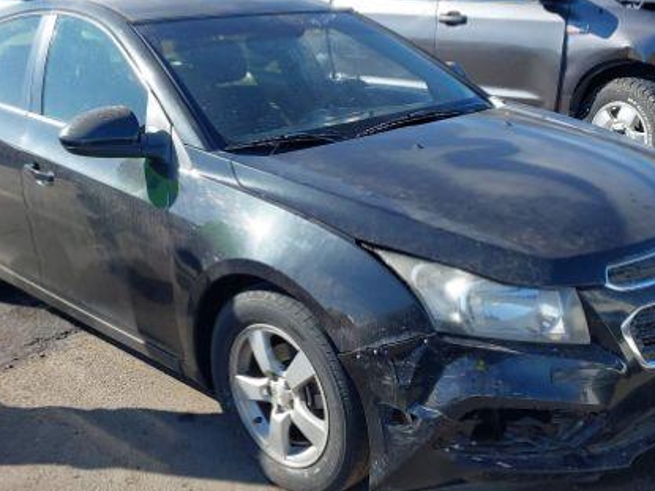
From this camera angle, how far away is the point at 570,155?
339cm

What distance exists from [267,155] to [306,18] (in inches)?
48.5

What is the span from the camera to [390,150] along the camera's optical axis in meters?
3.37

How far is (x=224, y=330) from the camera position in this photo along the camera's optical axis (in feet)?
10.6

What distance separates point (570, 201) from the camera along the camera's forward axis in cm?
294

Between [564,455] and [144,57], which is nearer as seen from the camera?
[564,455]

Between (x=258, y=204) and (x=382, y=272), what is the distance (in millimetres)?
576

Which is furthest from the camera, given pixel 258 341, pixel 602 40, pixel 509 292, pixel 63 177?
pixel 602 40

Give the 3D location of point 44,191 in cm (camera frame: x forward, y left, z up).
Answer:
(402, 125, 24)

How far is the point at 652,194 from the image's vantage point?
3073 millimetres

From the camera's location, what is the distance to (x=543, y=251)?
2.67 metres

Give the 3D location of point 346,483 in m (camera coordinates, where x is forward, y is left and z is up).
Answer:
(2.97, -0.06, -0.79)

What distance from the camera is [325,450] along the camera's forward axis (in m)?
2.98

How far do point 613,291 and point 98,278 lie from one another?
7.19 feet

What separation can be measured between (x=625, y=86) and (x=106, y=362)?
4334 mm

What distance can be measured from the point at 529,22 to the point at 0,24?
4.09 meters

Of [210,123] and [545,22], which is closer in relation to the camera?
[210,123]

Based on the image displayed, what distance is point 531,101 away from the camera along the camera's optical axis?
23.6 feet

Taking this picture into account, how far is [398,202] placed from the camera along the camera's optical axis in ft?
9.54

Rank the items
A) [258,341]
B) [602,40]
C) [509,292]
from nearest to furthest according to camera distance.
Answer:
[509,292] → [258,341] → [602,40]

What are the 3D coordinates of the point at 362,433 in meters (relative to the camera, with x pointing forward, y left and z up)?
(2.84, -0.11, -0.60)

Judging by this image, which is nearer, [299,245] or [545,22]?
[299,245]

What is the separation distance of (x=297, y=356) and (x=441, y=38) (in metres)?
5.16
